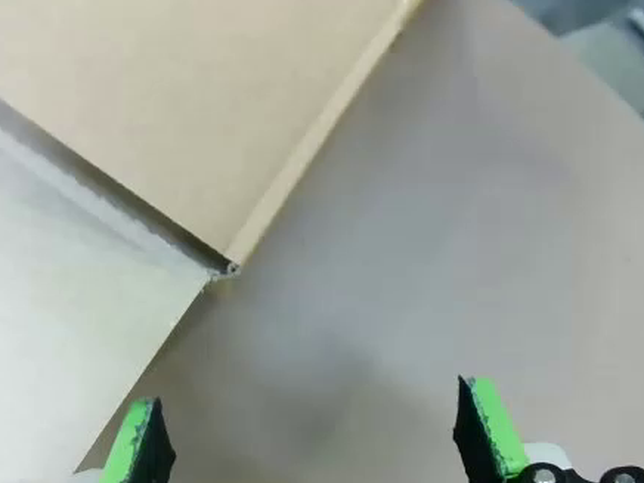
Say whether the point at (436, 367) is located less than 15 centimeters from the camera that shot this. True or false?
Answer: false
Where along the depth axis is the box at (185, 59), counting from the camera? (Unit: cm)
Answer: 13.7 centimeters
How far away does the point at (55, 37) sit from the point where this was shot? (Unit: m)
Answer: 0.130 meters
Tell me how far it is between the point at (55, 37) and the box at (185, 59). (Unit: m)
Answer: 0.038 meters
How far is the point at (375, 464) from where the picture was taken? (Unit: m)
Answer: 0.244 meters
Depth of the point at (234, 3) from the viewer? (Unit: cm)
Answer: 14.3 centimeters
